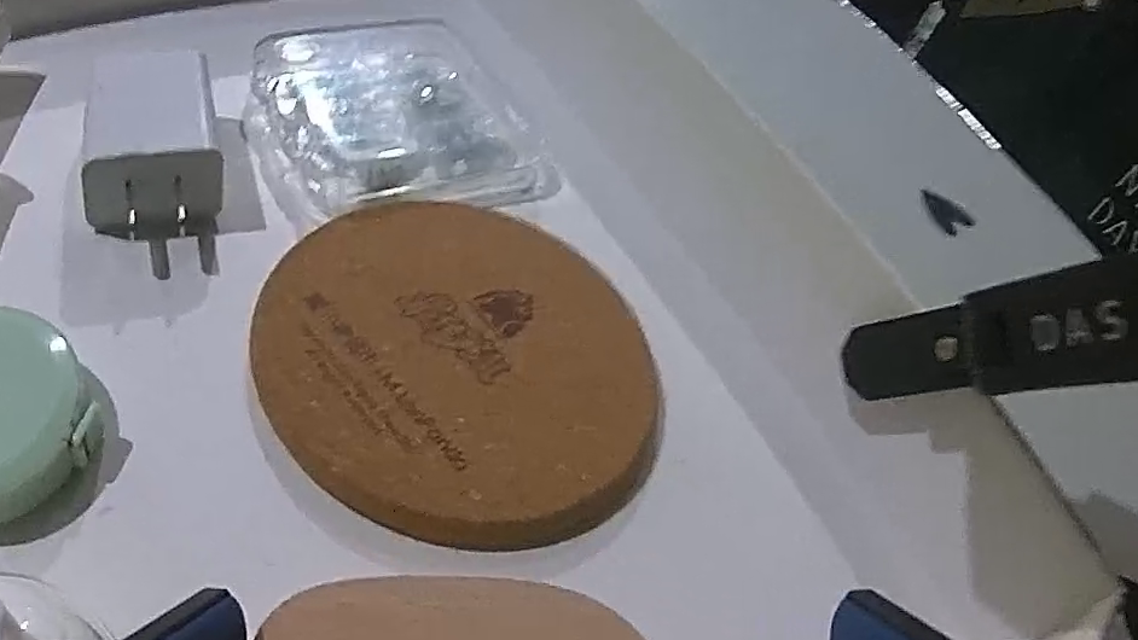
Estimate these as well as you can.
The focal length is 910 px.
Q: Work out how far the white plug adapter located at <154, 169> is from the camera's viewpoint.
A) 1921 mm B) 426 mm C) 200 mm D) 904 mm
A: C
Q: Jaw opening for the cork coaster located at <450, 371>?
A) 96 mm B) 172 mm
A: A
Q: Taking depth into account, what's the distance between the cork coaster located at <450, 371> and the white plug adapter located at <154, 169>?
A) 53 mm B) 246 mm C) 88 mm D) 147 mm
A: C
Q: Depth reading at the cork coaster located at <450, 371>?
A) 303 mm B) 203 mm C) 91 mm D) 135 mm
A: B
